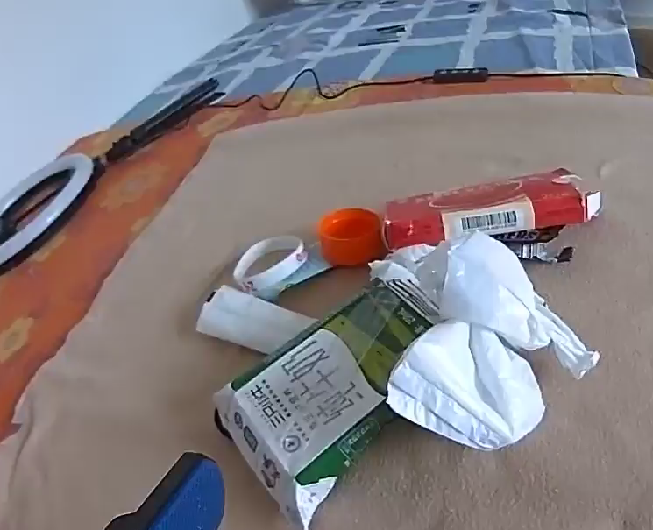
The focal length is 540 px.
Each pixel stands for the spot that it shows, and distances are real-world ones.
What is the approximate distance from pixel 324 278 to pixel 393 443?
0.15 metres

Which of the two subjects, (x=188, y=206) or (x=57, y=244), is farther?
(x=57, y=244)

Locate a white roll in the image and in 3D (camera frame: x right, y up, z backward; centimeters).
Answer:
(247, 321), at (-5.4, -3.8, -36.3)

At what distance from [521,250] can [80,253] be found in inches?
19.40

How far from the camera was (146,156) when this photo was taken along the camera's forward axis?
0.75m

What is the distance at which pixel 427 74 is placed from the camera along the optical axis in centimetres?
73.3

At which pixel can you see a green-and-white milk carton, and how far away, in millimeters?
[315, 396], 274 millimeters

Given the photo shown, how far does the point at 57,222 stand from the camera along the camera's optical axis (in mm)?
663

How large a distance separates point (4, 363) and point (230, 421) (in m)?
0.35

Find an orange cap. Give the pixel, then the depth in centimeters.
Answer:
[352,236], 40.9 centimeters

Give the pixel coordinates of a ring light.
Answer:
(24,213)

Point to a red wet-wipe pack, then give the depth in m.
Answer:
(487,216), 0.334 m

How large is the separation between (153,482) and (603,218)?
36.0 centimetres

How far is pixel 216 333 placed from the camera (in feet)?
1.21

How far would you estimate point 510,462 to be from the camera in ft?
0.80

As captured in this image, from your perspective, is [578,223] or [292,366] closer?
[292,366]

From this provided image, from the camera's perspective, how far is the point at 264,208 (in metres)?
0.50

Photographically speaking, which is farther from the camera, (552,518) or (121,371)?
(121,371)

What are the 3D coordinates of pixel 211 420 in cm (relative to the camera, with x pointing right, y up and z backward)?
(-7.5, -9.6, -32.7)

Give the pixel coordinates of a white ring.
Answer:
(271, 260)

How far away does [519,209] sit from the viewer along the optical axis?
1.085 ft

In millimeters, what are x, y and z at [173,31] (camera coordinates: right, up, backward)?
(-400, 565, -1204)

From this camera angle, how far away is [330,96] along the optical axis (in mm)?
691
